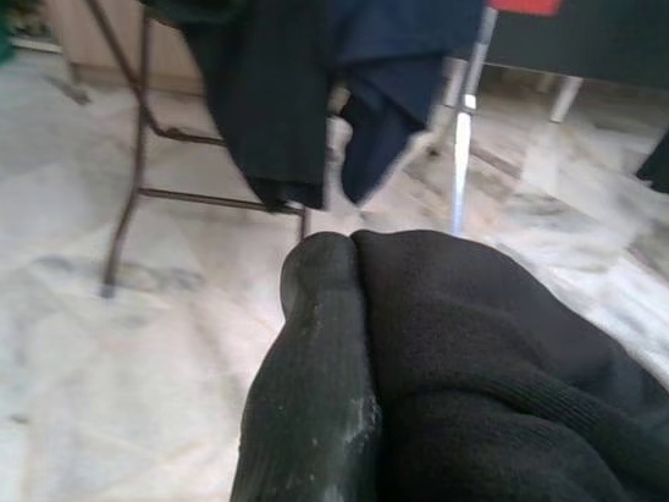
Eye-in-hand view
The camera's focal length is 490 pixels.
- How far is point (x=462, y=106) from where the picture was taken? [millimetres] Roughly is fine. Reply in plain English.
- It's 1153 millimetres away.
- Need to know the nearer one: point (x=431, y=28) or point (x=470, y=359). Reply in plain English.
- Going with point (x=470, y=359).
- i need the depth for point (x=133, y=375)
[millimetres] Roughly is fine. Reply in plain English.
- Its depth is about 869 millimetres.
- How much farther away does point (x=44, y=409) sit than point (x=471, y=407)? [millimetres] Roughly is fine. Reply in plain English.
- Point (x=44, y=409) is 745 millimetres farther back.
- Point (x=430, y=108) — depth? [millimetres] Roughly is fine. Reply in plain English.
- Somewhere near 511 millimetres.
